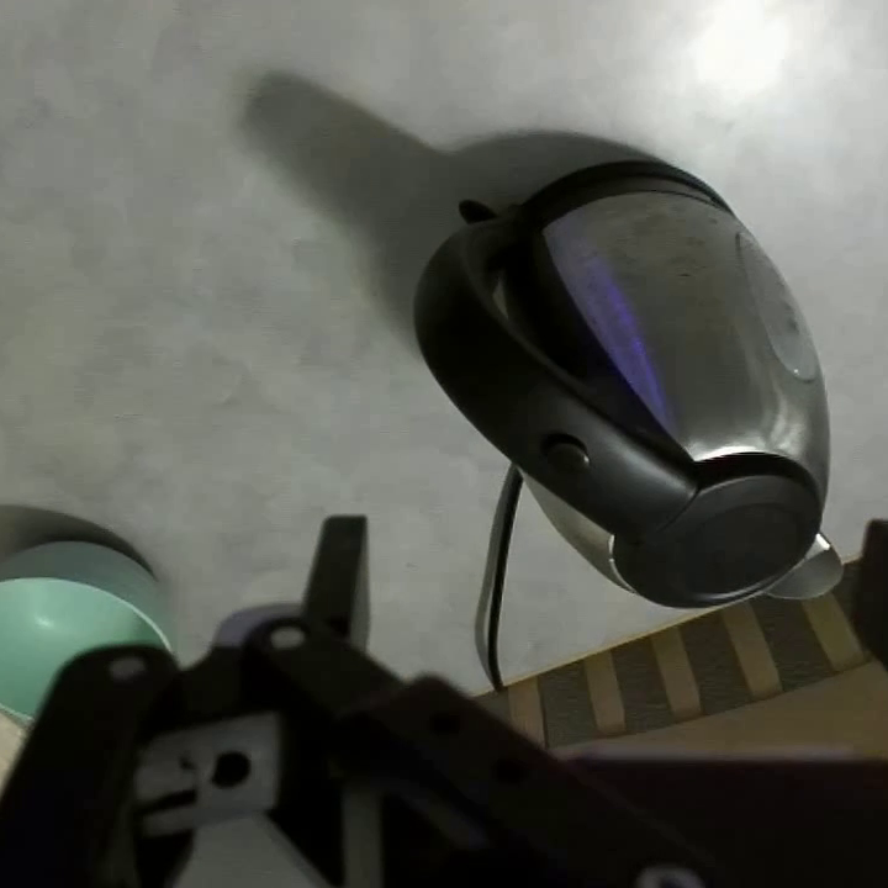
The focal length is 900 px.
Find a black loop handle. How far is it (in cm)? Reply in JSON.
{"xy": [511, 387], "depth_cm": 33.4}
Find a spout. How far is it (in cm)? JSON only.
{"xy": [812, 575], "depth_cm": 41.9}
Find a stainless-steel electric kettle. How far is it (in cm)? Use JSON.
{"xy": [708, 332], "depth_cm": 37.5}
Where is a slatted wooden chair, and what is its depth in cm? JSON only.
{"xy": [751, 654], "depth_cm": 70.0}
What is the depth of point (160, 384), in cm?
56.9
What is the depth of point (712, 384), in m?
0.360
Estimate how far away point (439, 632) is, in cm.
70.9
